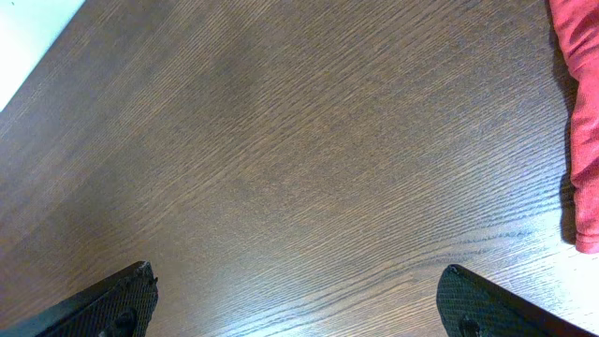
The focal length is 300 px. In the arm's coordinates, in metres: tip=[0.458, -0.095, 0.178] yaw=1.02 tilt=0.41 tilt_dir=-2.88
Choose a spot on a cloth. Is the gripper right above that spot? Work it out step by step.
Cloth: pixel (578, 56)
Where the gripper would land: (361, 177)
Gap right in the picture ≈ 0.141 m
Gap up in the picture ≈ 0.092 m
Picture right, in the arm's axes = (cos(yaw), sin(yaw)) = (cos(1.02), sin(1.02)) = (0.523, 0.852)
Picture up, in the arm's axes = (-sin(yaw), cos(yaw)) = (-0.852, 0.523)
Move = gap right * picture right + gap up * picture up = 0.141 * (0.523, 0.852) + 0.092 * (-0.852, 0.523) = (-0.005, 0.168) m
Target = tip + move = (0.458, -0.095) + (-0.005, 0.168) = (0.453, 0.073) m
Length of the move = sqrt((-0.005)^2 + 0.168^2) = 0.168 m
Lined up (within 0.02 m)? 0.168 >= 0.02, so no
